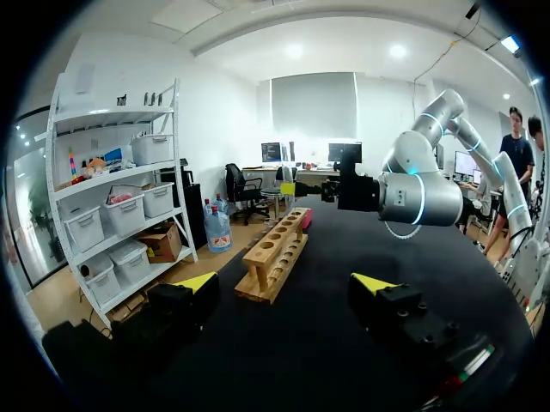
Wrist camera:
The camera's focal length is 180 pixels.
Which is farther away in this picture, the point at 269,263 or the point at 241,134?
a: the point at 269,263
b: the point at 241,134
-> b: the point at 241,134
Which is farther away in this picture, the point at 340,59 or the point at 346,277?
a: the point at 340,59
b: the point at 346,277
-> a: the point at 340,59
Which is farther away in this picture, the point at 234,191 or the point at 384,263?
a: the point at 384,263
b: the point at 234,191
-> b: the point at 234,191
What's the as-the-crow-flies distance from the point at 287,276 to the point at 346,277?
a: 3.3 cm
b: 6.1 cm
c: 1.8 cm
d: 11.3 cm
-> d: 11.3 cm
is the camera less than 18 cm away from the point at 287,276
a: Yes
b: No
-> b: No
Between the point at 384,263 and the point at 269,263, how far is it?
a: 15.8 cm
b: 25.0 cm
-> b: 25.0 cm
